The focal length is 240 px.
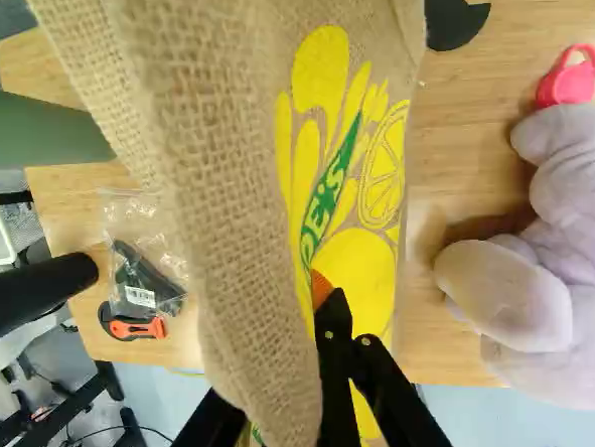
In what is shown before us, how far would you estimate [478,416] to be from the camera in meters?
1.092

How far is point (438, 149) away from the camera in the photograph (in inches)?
11.61

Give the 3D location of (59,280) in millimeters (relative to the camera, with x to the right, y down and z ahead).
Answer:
(-372, 90, 382)

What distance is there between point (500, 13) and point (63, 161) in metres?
0.540

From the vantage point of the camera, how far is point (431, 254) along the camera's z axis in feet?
1.065

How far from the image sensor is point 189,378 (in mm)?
1366

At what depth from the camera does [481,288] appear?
0.715 feet

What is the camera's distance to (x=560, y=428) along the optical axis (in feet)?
3.353

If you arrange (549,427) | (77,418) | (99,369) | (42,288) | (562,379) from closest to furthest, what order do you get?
(562,379) → (42,288) → (549,427) → (99,369) → (77,418)

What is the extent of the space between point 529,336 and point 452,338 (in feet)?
0.654

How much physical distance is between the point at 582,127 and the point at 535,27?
0.129 metres

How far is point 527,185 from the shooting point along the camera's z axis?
0.283 meters

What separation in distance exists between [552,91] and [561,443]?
187.8 centimetres

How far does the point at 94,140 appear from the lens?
337 mm

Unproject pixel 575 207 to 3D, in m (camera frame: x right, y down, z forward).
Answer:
(0.257, -0.015, 0.204)

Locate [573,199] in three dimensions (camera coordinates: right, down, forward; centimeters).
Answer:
(25.6, -2.3, 20.6)

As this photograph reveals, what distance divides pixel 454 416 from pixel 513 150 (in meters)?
1.474

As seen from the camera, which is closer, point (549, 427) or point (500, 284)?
point (500, 284)

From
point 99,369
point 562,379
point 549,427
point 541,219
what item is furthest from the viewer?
point 99,369

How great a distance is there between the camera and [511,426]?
3.509 ft

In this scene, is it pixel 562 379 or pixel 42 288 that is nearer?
pixel 562 379

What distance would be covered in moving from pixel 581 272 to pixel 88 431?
273.1 centimetres

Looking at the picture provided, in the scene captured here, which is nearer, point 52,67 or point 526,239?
point 526,239
